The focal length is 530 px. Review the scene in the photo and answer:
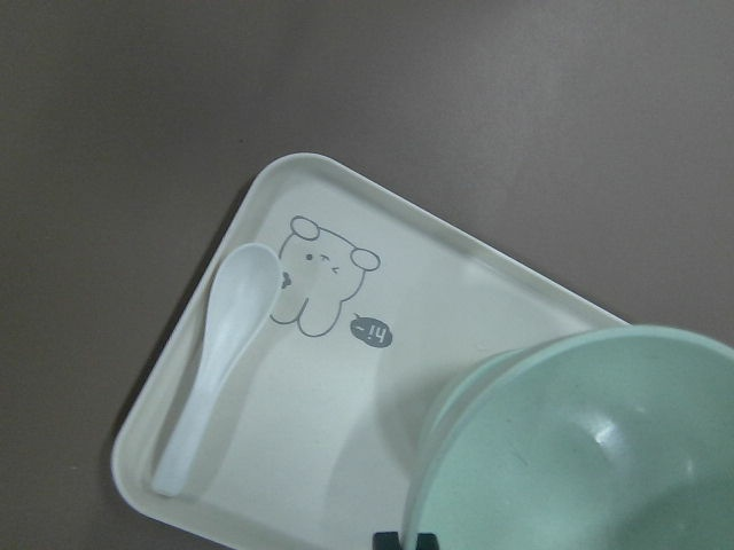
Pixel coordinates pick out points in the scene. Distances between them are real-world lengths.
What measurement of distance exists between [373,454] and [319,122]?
20.5cm

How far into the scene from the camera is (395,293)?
0.330 meters

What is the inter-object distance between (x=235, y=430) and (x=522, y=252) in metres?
0.212

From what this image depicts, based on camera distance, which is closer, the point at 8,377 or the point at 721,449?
the point at 721,449

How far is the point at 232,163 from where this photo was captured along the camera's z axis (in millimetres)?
310

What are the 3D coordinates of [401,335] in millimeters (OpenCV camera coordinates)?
(21, 35, 331)

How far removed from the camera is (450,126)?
1.124ft

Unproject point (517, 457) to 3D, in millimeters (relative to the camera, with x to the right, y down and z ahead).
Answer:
(54, 65, 193)

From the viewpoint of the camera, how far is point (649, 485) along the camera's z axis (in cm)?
19.3

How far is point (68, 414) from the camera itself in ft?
0.948

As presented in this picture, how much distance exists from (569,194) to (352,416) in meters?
0.207

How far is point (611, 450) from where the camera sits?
0.195 meters

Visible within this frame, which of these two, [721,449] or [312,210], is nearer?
[721,449]

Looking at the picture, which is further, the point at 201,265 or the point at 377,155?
the point at 377,155

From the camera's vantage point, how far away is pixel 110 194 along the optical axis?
0.295 meters

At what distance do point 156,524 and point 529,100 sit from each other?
34.7 centimetres

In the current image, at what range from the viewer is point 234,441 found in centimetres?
30.7

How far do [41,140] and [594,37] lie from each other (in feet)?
1.164

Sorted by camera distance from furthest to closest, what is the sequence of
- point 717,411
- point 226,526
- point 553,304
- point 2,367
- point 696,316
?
1. point 696,316
2. point 553,304
3. point 226,526
4. point 2,367
5. point 717,411

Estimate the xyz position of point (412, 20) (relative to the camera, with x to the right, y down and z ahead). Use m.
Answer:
(0.028, -0.163, 0.337)

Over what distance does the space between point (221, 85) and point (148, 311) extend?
0.136m

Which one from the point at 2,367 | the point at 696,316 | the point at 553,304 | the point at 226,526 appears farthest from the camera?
the point at 696,316

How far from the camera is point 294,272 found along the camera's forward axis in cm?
31.6
